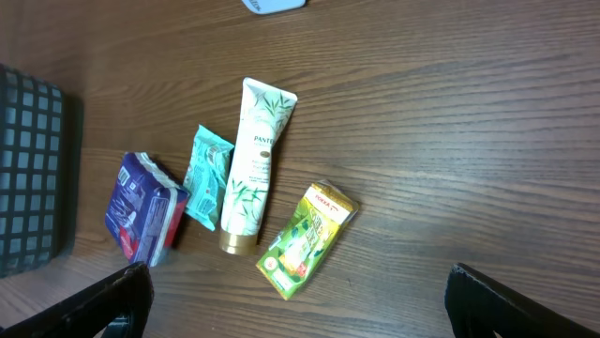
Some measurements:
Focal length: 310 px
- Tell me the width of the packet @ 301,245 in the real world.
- 5.6 cm
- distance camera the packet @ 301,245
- 33.9 cm
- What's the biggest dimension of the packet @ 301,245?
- 13.2 cm
